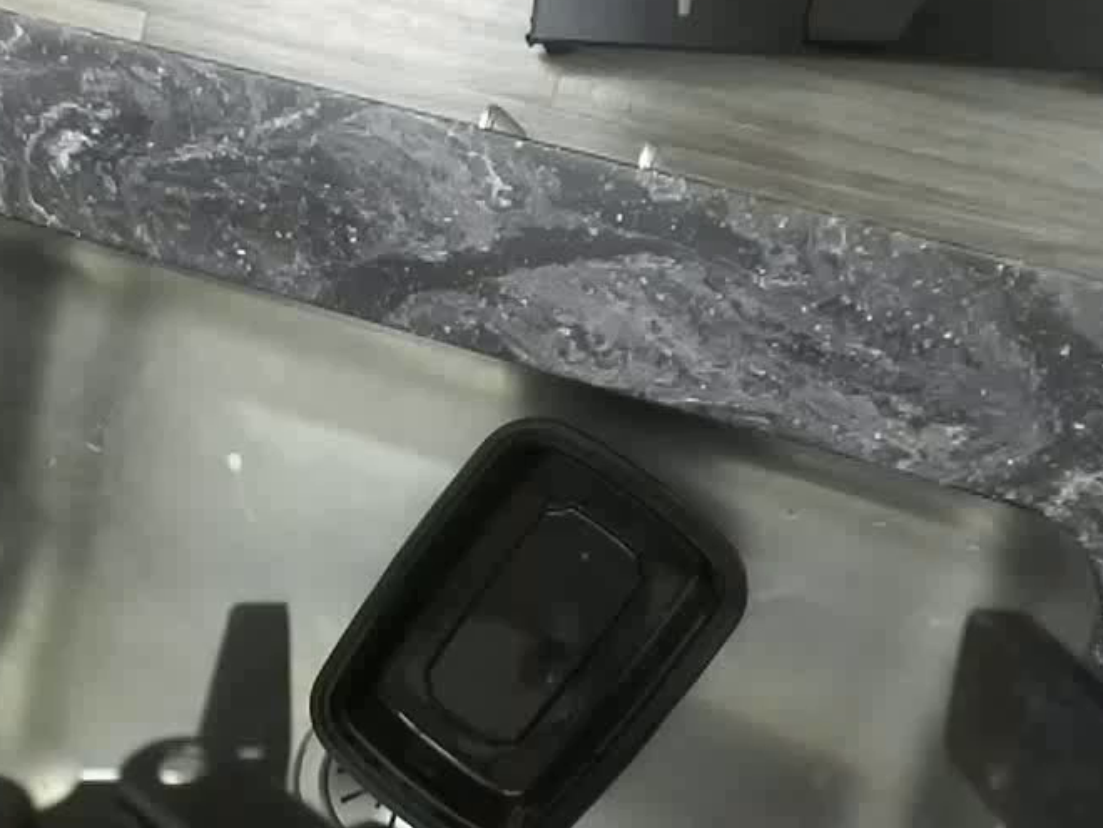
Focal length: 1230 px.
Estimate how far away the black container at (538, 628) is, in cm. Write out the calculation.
Actual span ≈ 16.3 cm
Edge pixels: (400, 551), (650, 739)
Apparent span = √((650 - 400)² + (739 - 551)²) = 313 px
Distance = focal length · actual span / apparent span = 1230 · 16.3 / 313 = 64.1 cm
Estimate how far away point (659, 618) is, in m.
0.656
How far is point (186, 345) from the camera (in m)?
0.696
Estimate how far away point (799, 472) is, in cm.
62.8
